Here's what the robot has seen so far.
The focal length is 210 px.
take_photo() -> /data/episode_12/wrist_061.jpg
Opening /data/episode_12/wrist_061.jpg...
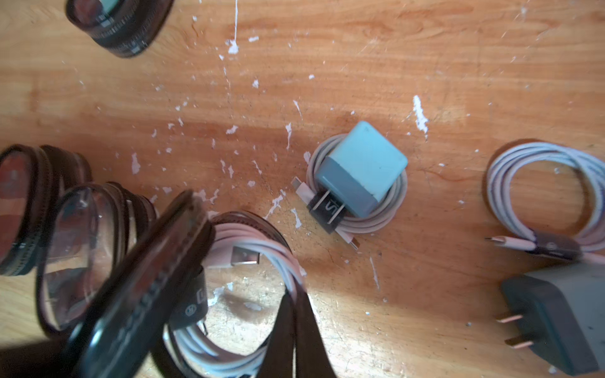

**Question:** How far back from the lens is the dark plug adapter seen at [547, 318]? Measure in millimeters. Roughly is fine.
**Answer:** About 111 millimeters.

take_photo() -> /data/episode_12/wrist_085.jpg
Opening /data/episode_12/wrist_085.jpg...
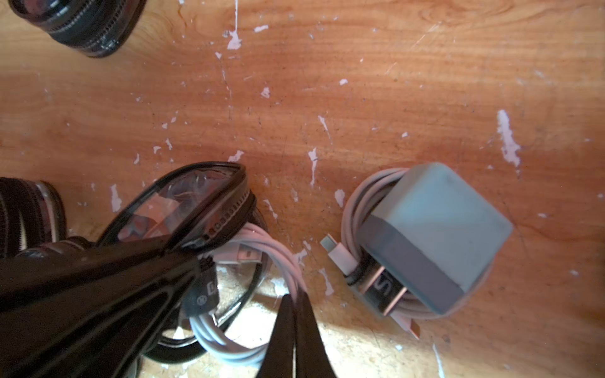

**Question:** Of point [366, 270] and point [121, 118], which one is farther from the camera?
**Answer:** Point [121, 118].

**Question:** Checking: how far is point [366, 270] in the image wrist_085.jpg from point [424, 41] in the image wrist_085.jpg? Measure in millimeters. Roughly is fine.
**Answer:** About 125 millimeters.

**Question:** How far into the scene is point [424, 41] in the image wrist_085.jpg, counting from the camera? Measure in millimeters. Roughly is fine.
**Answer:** About 123 millimeters.

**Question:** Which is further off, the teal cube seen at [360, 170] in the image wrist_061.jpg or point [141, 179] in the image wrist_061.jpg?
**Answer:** Point [141, 179] in the image wrist_061.jpg.

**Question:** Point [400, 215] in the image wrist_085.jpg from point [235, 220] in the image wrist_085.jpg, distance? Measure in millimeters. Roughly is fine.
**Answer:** About 72 millimeters.

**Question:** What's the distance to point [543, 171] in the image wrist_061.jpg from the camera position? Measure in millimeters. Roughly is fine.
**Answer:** About 141 millimeters.

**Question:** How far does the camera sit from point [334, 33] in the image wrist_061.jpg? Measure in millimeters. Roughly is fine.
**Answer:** About 185 millimeters.

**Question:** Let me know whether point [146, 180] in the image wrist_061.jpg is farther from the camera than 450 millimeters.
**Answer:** No.

